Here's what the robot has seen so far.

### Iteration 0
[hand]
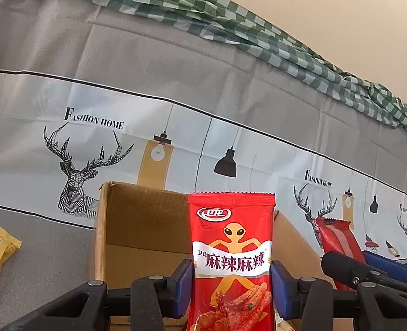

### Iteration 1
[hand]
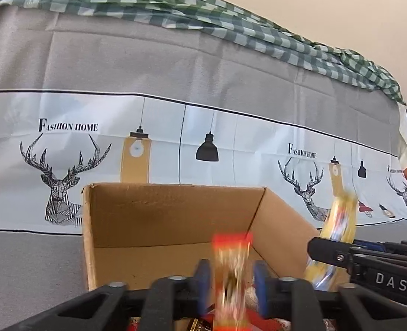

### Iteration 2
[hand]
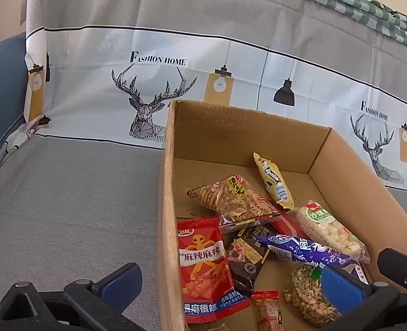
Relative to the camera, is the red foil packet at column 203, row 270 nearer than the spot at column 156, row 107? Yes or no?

Yes.

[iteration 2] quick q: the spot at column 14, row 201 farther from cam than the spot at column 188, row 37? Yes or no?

No.

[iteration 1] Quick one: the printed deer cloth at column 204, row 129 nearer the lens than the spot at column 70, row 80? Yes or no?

No.

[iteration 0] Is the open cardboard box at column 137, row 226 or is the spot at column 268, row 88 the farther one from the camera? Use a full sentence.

Looking at the open cardboard box at column 137, row 226 and the spot at column 268, row 88, the one further back is the spot at column 268, row 88.

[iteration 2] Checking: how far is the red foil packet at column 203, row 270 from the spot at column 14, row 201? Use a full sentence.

The distance from the red foil packet at column 203, row 270 to the spot at column 14, row 201 is 11.5 inches.

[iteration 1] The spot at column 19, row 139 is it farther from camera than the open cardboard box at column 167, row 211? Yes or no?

Yes.

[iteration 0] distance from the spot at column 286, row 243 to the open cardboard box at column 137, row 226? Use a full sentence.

The Euclidean distance from the spot at column 286, row 243 to the open cardboard box at column 137, row 226 measures 8.9 inches.

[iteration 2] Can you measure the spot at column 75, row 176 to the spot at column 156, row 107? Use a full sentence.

The 3D distance between the spot at column 75, row 176 and the spot at column 156, row 107 comes to 10.2 inches.

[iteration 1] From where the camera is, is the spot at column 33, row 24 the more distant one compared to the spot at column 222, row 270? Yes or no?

Yes.

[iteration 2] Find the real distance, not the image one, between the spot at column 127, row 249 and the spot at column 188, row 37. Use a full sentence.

The direct distance between the spot at column 127, row 249 and the spot at column 188, row 37 works out to 18.6 inches.

